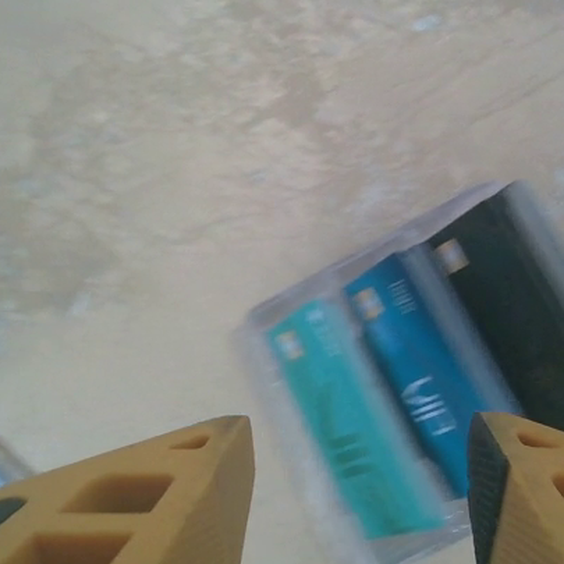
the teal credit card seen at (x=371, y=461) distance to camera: 19.4 cm
